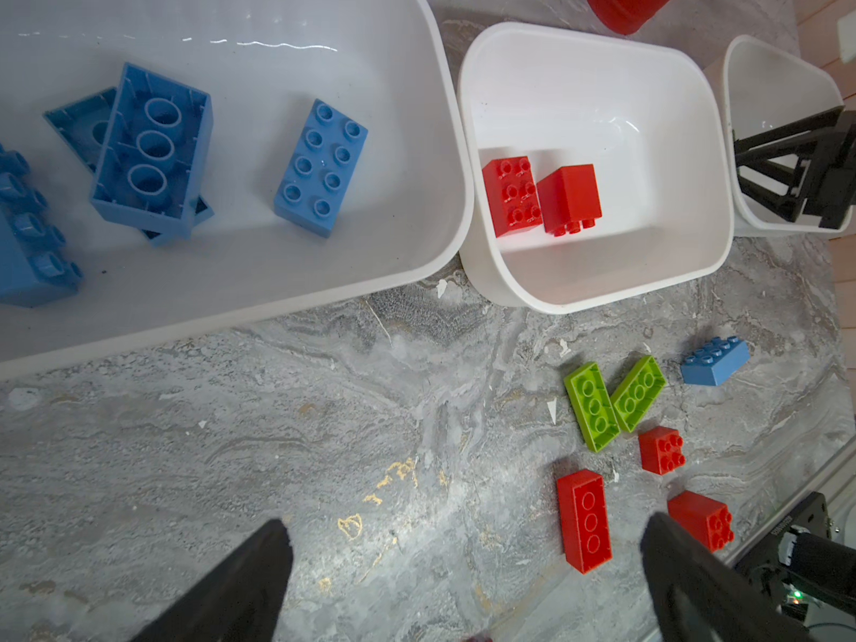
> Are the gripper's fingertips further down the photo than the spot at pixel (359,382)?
Yes
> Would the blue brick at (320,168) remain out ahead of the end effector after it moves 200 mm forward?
No
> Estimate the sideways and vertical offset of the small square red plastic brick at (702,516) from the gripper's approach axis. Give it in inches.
Right 8.3 in, then down 7.7 in
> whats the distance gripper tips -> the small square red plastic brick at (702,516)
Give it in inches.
Around 12.9 in
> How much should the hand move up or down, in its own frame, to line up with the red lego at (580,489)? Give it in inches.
Down 5.6 in
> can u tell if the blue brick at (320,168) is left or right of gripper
Left
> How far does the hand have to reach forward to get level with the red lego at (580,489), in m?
Around 0.133 m
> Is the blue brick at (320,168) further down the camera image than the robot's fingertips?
No
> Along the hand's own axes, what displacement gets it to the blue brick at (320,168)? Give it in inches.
Left 3.2 in, then up 2.8 in, then forward 6.1 in
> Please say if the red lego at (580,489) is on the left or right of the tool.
Right
